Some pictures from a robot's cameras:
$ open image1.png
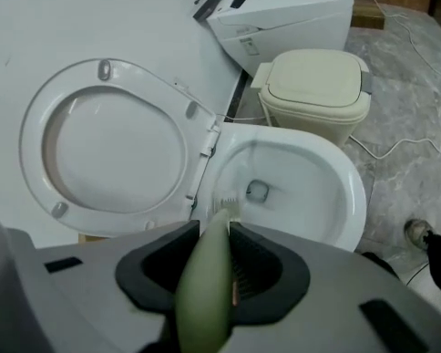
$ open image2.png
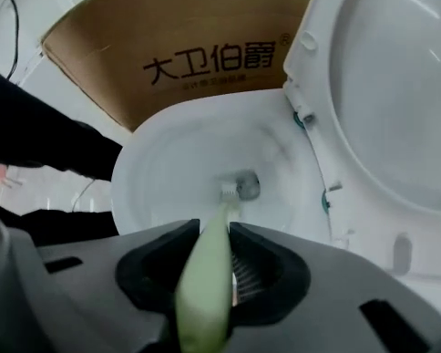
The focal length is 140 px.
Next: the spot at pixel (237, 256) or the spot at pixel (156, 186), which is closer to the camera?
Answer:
Depth-wise, of the spot at pixel (237, 256) and the spot at pixel (156, 186), the nearer is the spot at pixel (237, 256).
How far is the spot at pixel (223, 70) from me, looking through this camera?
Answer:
From the lens, the spot at pixel (223, 70) is about 29.6 cm away.
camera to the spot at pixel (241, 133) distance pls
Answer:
The distance from the camera to the spot at pixel (241, 133) comes out to 33.0 cm.
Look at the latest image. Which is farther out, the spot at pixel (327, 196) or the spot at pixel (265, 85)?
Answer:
Seen from the camera, of the spot at pixel (327, 196) and the spot at pixel (265, 85) the further one is the spot at pixel (265, 85).
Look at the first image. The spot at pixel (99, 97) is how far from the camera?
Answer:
Looking through the camera, the spot at pixel (99, 97) is about 17.1 cm away.
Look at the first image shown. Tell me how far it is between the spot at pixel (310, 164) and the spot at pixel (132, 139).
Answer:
Taking depth into account, the spot at pixel (310, 164) and the spot at pixel (132, 139) are 39.9 cm apart.
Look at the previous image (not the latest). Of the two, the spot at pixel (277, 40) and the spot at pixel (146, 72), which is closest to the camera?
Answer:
The spot at pixel (277, 40) and the spot at pixel (146, 72) differ in depth, and the closer of them is the spot at pixel (146, 72).
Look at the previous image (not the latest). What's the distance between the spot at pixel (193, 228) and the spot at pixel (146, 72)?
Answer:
The vector from the spot at pixel (193, 228) to the spot at pixel (146, 72) has a length of 28.4 cm.
